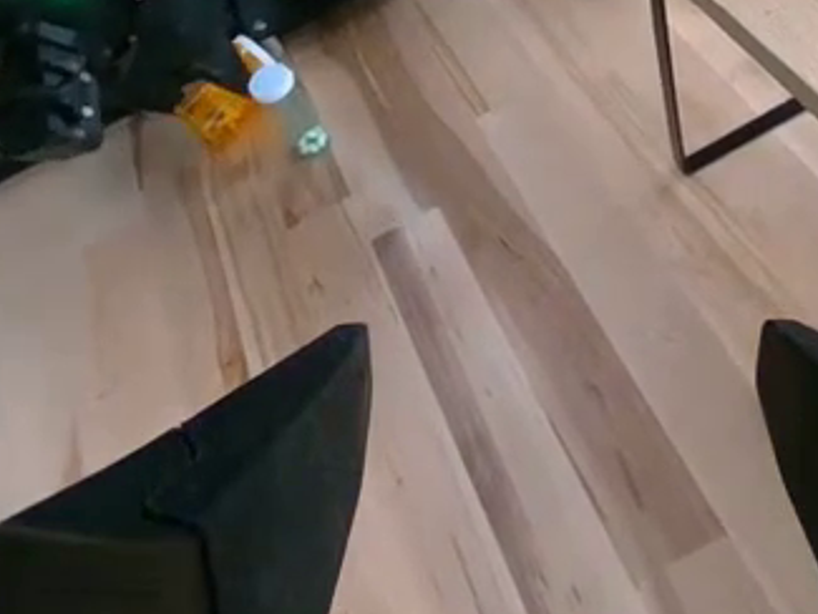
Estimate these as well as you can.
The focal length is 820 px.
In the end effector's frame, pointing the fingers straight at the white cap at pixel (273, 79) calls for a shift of 0.144 meters left and 0.039 meters down.
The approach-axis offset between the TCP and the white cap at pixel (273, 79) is 0.379 meters.
